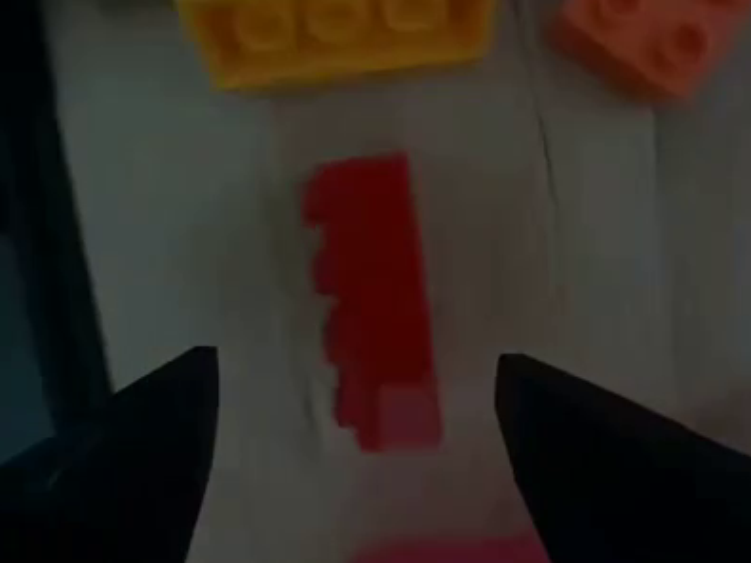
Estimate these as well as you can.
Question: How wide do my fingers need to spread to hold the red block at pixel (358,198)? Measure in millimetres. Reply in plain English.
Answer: A gripper closing on the red block at pixel (358,198) needs an opening of about 20 millimetres.

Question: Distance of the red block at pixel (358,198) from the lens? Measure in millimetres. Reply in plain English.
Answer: The camera is separated from the red block at pixel (358,198) by 128 millimetres.

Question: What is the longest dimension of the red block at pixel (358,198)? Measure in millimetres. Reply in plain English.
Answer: Tip to tip, the red block at pixel (358,198) measures about 63 millimetres.

